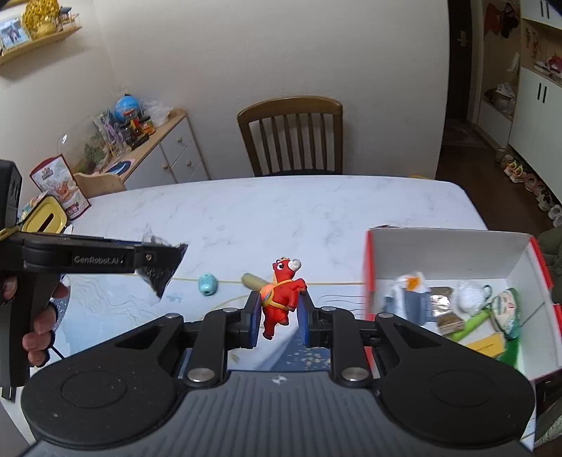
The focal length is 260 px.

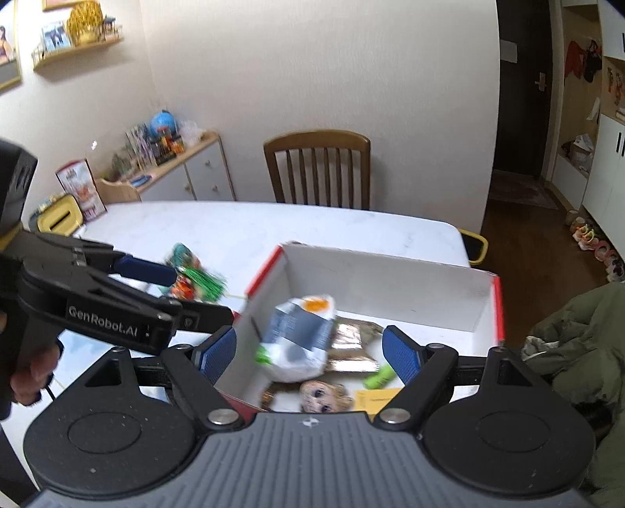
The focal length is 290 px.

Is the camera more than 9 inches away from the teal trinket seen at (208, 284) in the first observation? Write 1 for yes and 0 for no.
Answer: 1
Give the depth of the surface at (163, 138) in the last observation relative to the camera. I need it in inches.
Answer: 45.1
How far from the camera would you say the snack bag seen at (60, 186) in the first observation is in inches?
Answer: 24.2
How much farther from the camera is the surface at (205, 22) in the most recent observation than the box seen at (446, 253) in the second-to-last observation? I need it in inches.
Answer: 24.0
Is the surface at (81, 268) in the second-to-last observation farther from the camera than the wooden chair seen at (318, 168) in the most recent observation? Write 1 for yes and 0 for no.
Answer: 0
